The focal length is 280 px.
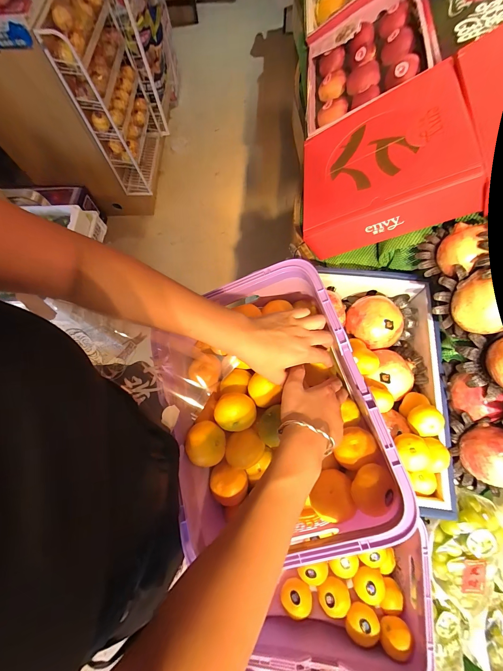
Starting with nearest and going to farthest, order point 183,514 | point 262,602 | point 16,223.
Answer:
point 262,602 < point 16,223 < point 183,514

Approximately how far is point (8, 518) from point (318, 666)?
2.033ft

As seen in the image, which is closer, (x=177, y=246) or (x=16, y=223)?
(x=16, y=223)

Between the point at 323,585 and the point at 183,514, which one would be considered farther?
the point at 323,585

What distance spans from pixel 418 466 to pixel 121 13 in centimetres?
190.0

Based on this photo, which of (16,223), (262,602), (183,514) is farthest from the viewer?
(183,514)

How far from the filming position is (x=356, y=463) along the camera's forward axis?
37.1 centimetres

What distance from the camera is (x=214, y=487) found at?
0.407m

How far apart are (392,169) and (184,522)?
689 mm

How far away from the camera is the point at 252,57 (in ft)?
6.565

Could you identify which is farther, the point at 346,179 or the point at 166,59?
the point at 166,59

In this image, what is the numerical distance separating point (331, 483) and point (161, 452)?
0.718 feet

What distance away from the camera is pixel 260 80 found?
191.9cm

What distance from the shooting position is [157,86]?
4.782 feet

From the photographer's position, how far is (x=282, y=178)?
162.0 cm

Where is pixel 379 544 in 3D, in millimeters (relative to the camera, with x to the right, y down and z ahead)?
(125, 205, 279)

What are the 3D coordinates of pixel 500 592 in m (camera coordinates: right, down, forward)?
(0.492, 0.509, 0.562)

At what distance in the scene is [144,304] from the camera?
32.5 cm

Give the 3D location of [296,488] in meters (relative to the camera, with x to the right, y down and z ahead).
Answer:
(0.042, 0.144, 0.266)

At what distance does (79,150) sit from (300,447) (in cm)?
162.2

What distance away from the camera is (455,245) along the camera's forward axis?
52.0 cm

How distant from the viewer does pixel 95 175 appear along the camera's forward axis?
1420mm

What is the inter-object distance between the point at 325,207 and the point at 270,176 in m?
1.226
